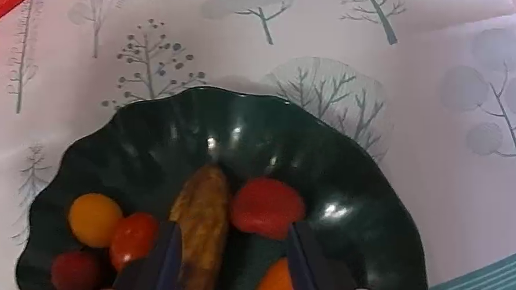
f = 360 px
Can you tell whether the red strawberry seen at (265, 206) is broader than 3 in? (yes/no)
No.
Can you measure the dark green fruit plate seen at (143, 156) to the yellow fruit seen at (94, 216)?
1.8 in.
